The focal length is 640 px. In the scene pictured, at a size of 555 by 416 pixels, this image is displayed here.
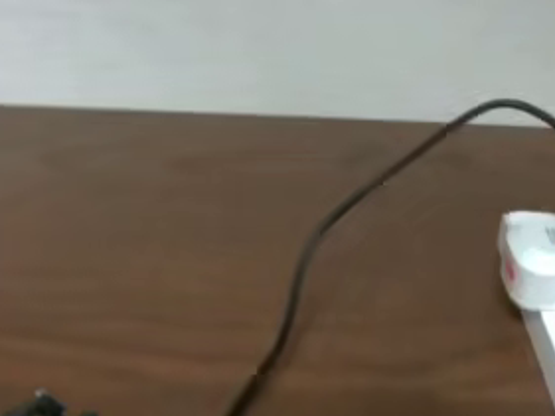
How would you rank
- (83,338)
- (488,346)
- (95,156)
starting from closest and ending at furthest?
(488,346), (83,338), (95,156)

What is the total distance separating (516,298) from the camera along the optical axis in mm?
331

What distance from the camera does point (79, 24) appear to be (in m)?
0.604

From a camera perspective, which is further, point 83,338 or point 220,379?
point 83,338

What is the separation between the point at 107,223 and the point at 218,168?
10.5cm

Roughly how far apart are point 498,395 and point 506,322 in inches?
2.28

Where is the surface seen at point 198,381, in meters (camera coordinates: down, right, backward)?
(0.087, -0.038, -0.330)

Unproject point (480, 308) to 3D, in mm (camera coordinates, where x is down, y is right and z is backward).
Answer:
(59, 120, -364)

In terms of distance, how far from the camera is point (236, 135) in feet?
1.912

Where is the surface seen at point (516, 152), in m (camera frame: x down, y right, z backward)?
(-0.049, 0.209, -0.539)

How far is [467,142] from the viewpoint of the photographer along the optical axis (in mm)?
558

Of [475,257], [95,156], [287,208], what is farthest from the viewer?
[95,156]

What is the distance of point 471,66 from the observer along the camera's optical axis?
1.897 feet

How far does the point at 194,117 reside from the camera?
24.40 inches

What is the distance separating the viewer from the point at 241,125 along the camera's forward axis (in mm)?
604

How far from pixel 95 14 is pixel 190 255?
0.284m

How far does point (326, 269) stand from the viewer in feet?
1.330

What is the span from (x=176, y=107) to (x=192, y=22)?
8.4cm

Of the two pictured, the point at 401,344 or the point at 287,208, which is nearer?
the point at 401,344

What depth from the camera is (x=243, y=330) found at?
36.0 cm

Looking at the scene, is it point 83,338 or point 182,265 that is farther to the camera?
point 182,265

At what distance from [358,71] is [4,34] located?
318 millimetres

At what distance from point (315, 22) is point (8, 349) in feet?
1.208
